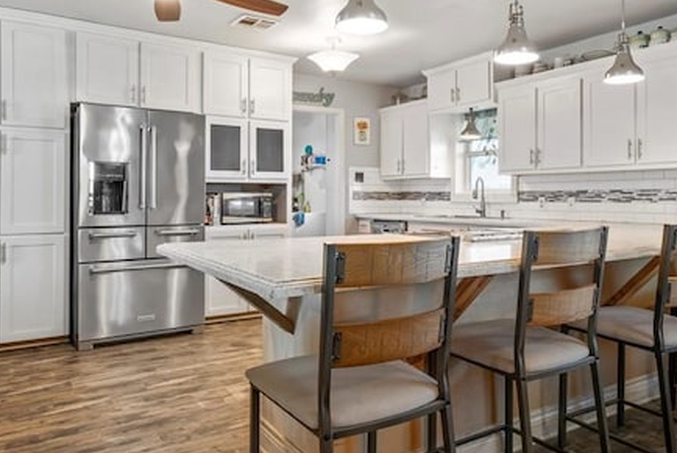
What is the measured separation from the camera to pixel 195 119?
445 cm

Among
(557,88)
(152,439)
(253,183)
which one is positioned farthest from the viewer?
(253,183)

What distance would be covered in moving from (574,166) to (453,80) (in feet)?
5.08

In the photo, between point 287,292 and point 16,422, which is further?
point 16,422

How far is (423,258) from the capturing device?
4.55ft

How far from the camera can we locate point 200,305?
453 cm

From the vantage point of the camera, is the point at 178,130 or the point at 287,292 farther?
the point at 178,130

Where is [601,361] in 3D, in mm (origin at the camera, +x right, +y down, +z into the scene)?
(1324, 675, 2692)

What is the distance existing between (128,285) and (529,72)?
367 centimetres

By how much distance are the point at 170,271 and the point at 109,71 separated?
5.38 ft

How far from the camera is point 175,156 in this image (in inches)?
172

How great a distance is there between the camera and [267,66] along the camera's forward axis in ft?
16.2

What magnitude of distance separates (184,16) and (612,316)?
343cm

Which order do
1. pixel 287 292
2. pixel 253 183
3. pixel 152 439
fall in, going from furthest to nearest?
1. pixel 253 183
2. pixel 152 439
3. pixel 287 292

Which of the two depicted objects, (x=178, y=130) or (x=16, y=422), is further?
(x=178, y=130)

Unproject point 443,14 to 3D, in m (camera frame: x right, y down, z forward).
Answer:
(0.76, -1.53, 3.76)

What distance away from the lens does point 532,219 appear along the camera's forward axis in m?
4.68

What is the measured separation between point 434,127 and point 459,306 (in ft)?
12.0

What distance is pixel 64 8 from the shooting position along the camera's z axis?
12.5 ft

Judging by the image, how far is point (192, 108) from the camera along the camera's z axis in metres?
4.62

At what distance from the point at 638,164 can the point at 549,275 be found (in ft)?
5.93

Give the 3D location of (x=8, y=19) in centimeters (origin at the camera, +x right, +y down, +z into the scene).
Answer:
(-235, -148, 386)

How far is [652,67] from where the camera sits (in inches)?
137
